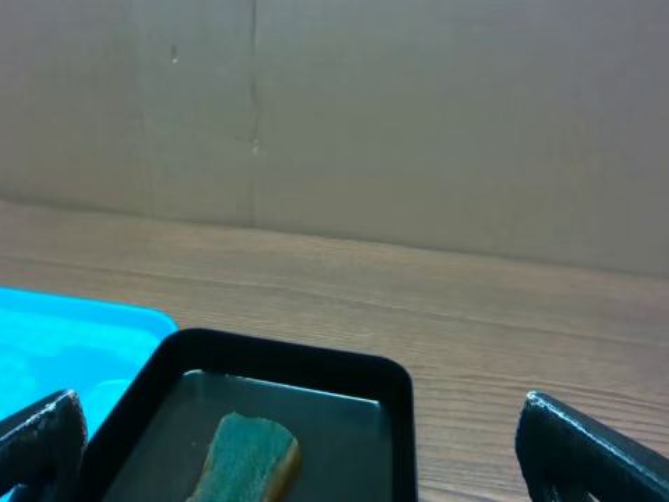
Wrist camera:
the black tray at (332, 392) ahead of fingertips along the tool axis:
7.9 inches
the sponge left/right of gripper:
Left
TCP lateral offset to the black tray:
Right by 1.0 inches
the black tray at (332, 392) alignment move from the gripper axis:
Right by 1.0 inches; down by 6.9 inches
